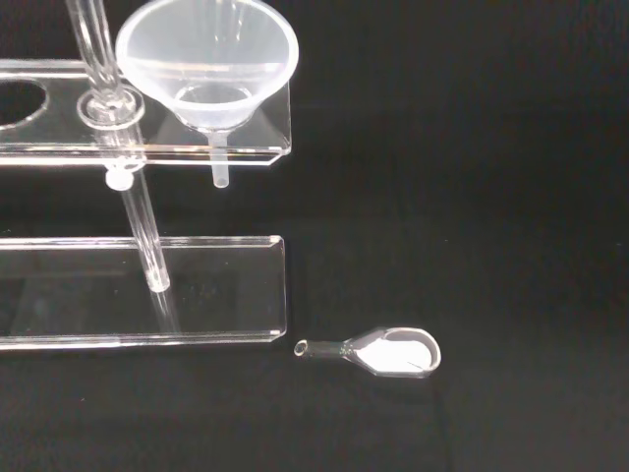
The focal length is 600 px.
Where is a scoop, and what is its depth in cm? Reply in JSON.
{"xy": [388, 351], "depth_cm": 44.9}
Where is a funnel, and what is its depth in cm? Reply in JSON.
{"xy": [206, 58], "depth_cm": 33.4}
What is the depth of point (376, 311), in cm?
47.7
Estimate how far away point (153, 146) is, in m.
0.319
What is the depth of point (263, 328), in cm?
46.0
